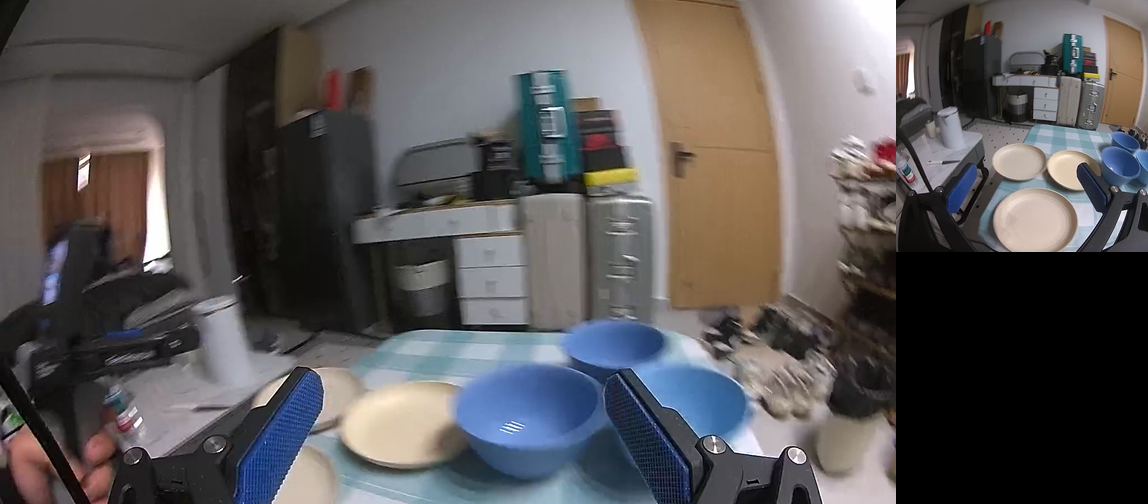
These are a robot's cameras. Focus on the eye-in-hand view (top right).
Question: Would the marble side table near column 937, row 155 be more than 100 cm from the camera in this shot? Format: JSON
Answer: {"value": false}

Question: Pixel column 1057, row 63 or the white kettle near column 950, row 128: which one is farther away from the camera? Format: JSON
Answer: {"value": "pixel column 1057, row 63"}

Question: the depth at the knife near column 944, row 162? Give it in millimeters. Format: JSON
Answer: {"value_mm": 515}

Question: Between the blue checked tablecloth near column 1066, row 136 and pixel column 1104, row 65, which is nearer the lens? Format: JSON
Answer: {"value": "blue checked tablecloth near column 1066, row 136"}

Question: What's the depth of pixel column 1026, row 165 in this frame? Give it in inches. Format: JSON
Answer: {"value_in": 16.2}

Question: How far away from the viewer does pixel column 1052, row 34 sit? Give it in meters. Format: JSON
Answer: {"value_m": 1.552}

